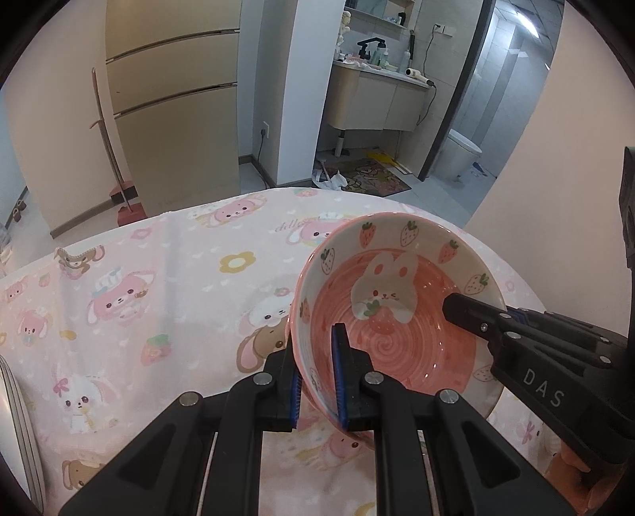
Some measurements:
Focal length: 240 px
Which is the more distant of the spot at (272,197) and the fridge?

The fridge, by depth.

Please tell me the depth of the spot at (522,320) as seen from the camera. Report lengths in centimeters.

Close to 9.7 cm.

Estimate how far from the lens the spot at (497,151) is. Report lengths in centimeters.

The spot at (497,151) sits about 230.1 cm away.

